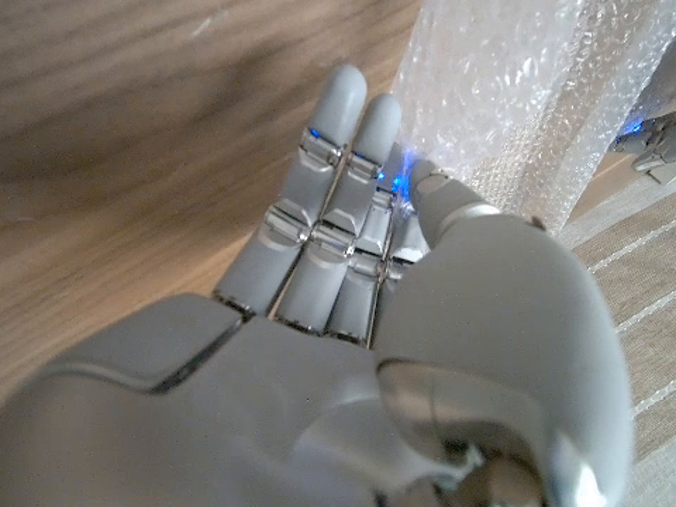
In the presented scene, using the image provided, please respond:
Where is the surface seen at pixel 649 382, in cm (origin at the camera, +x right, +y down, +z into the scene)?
(53.2, 20.3, 45.6)

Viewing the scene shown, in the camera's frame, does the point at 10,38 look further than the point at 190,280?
No

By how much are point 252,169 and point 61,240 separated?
3.43 inches

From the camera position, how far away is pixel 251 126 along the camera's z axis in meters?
0.155

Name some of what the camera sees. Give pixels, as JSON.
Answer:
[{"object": "wrap", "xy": [520, 100]}]

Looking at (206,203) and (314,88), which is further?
(206,203)

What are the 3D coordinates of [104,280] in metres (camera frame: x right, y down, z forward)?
(-0.123, 0.014, 0.188)

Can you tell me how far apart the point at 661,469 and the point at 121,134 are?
73.8 cm

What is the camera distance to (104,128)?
0.437 ft

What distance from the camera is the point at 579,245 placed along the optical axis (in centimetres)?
58.2

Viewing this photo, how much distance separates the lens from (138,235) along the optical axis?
0.576 feet

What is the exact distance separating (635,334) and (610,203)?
0.267m

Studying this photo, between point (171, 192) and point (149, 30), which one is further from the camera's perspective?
point (171, 192)

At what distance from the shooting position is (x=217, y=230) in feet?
0.638

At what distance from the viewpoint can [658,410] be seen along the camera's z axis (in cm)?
43.8

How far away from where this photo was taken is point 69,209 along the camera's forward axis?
151mm

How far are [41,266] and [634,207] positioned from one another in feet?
2.880

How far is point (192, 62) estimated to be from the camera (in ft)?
0.417
